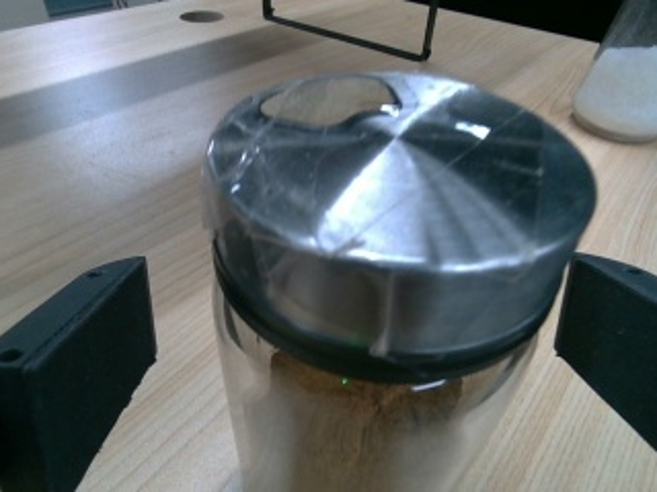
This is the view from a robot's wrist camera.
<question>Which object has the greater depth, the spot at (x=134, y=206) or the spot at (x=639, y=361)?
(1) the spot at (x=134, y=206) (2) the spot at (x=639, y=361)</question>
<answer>(1) the spot at (x=134, y=206)</answer>
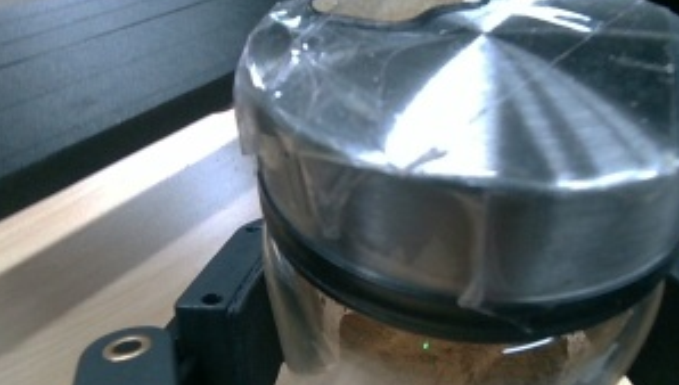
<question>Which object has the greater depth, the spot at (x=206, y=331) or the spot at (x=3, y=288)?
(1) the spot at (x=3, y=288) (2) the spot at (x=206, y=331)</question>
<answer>(1) the spot at (x=3, y=288)</answer>
